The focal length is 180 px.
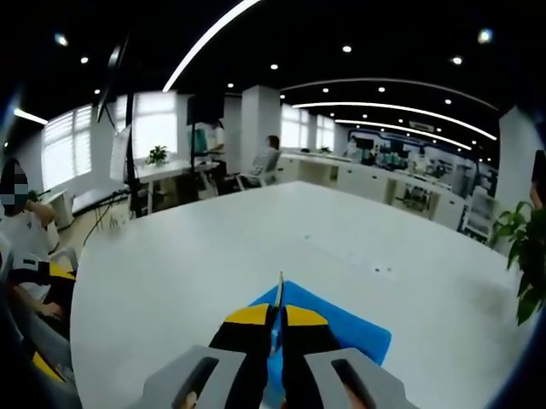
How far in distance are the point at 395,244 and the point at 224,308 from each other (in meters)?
0.470

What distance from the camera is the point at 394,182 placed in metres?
2.498

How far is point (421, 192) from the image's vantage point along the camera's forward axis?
3.267 m

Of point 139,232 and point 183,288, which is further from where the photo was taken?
point 139,232

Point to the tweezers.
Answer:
(279, 290)

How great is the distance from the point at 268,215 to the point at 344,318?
17.62 inches

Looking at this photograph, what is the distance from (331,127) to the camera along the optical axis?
5.460m

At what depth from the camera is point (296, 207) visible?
679mm

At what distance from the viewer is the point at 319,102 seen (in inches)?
177.34

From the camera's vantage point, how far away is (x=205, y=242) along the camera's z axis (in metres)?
0.424

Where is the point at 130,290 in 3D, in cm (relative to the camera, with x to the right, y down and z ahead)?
(-27.6, 13.8, 24.0)

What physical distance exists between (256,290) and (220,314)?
0.258 feet

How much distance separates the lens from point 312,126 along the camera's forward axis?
18.405 ft

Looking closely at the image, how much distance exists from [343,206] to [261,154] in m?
1.708

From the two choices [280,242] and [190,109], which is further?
[190,109]

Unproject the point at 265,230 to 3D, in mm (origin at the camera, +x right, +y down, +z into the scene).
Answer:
(-28, 36, 500)

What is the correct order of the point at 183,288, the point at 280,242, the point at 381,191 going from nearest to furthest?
the point at 183,288, the point at 280,242, the point at 381,191

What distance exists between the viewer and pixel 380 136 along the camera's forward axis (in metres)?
4.612
